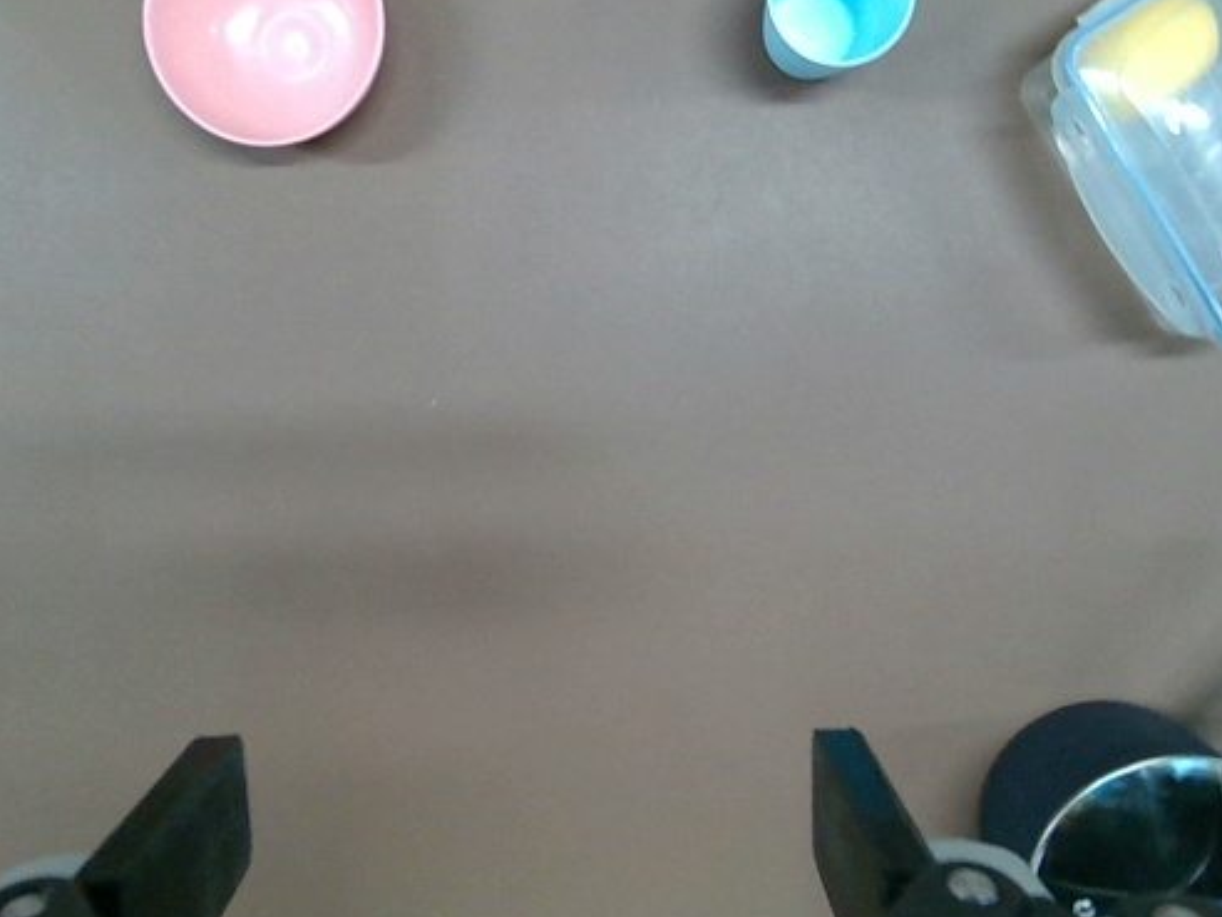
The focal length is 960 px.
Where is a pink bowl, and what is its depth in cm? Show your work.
Position in the image: (264, 18)
Edge pixels: (142, 22), (383, 22)
Apparent span = 383 - 142 = 241 px
True span ≈ 13.7 cm
Distance = focal length * true span / apparent span = 960 * 13.7 / 241 = 54.6 cm
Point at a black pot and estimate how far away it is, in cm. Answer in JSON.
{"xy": [1176, 866], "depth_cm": 58.8}
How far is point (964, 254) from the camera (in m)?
0.594
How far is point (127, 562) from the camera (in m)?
0.624
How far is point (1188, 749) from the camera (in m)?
0.559
